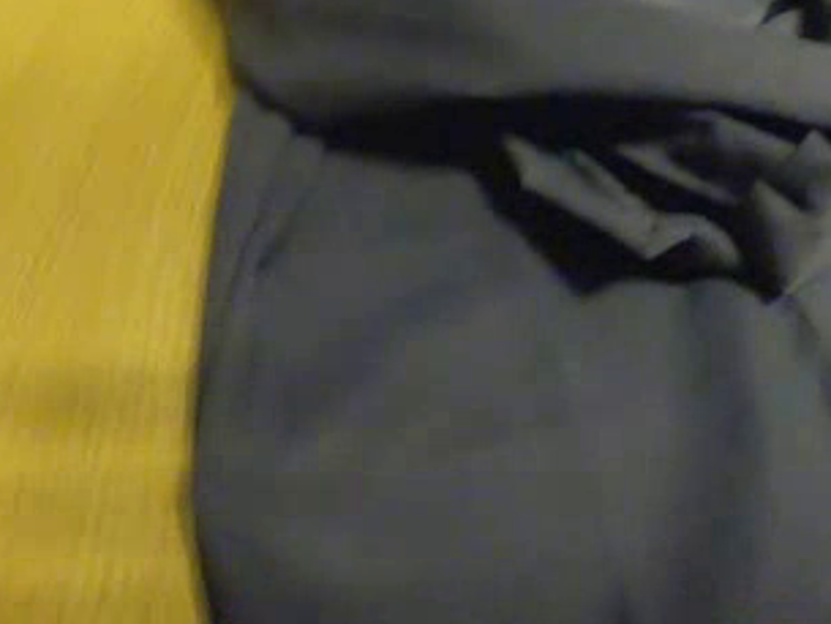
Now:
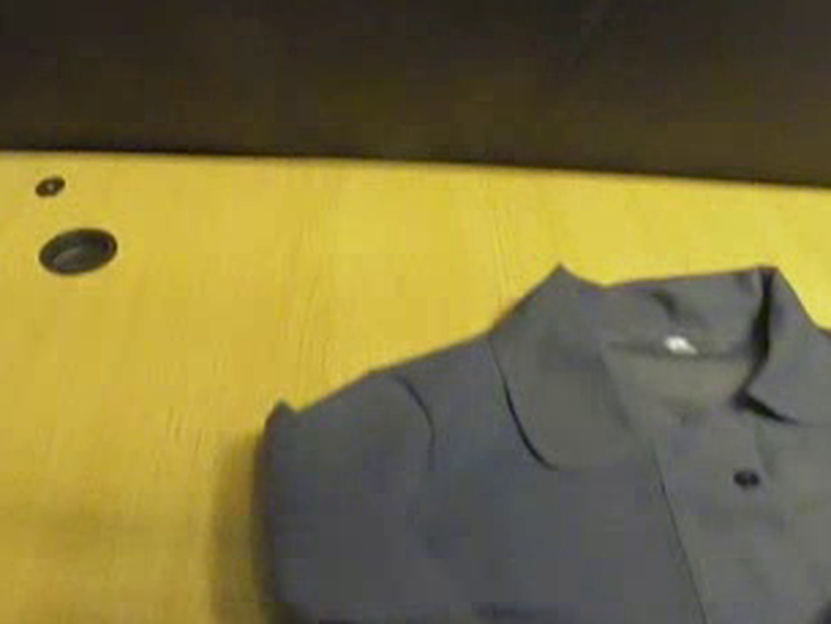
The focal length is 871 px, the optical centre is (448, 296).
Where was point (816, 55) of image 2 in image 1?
out of view
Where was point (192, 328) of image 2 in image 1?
out of view
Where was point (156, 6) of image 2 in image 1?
out of view
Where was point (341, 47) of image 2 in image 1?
out of view
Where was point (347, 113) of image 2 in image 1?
out of view
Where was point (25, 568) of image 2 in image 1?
out of view
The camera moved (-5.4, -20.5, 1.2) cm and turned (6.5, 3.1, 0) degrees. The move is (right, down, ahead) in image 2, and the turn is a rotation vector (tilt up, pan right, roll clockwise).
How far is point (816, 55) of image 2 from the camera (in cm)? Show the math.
In image 1: out of view, so can't triangulate
Estimated depth ≈ 52.6 cm
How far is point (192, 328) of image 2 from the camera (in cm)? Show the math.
In image 1: out of view, so can't triangulate
Estimated depth ≈ 50.8 cm
